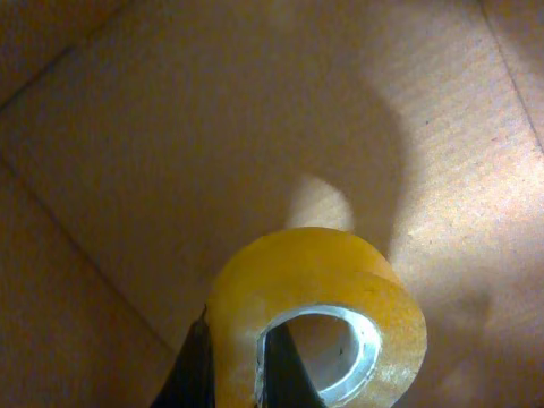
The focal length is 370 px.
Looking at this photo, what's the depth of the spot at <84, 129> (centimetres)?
around 10.4 centimetres
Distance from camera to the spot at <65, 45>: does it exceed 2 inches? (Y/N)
Y
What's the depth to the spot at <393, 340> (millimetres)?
around 89 millimetres
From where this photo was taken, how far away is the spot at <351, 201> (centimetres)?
around 11.3 centimetres
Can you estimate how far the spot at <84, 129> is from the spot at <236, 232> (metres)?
around 0.055 metres
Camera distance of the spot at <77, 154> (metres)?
around 0.107 metres
